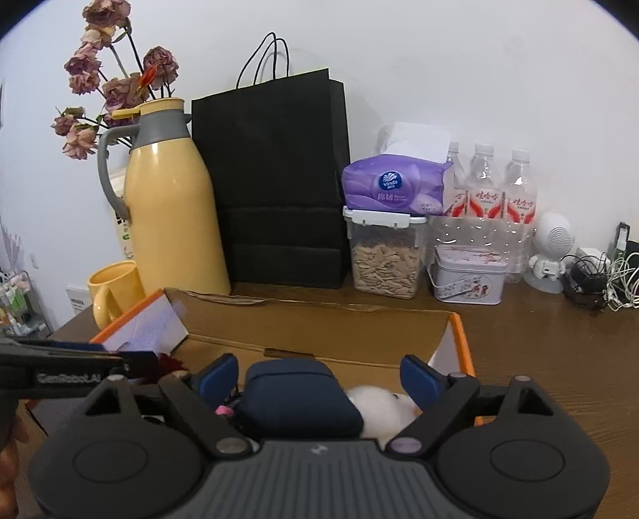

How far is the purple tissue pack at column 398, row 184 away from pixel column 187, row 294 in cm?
approx. 28.5 cm
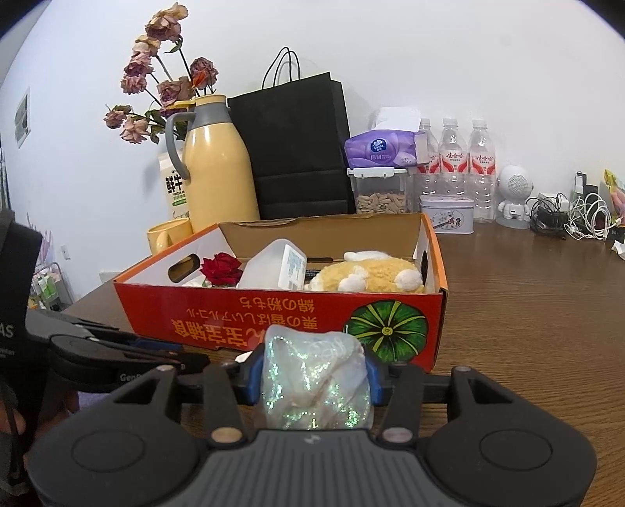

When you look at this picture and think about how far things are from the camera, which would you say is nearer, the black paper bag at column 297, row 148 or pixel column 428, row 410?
pixel column 428, row 410
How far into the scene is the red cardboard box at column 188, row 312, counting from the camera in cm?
approx. 24.5 cm
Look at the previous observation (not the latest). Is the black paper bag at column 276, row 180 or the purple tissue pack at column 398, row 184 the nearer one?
the purple tissue pack
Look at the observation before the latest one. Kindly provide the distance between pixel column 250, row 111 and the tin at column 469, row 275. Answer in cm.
approx. 40.0 cm
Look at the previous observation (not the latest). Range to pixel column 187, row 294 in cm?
approx. 32.1 cm
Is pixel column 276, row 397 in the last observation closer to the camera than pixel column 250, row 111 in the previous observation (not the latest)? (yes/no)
yes
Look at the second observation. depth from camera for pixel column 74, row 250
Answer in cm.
approx. 116.4 cm
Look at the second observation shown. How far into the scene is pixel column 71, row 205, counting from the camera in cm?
approx. 102.5 cm
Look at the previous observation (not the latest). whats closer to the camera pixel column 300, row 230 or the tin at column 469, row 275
the tin at column 469, row 275
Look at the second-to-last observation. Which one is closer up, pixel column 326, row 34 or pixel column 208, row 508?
pixel column 208, row 508
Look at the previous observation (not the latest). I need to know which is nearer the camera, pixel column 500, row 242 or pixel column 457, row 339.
pixel column 457, row 339
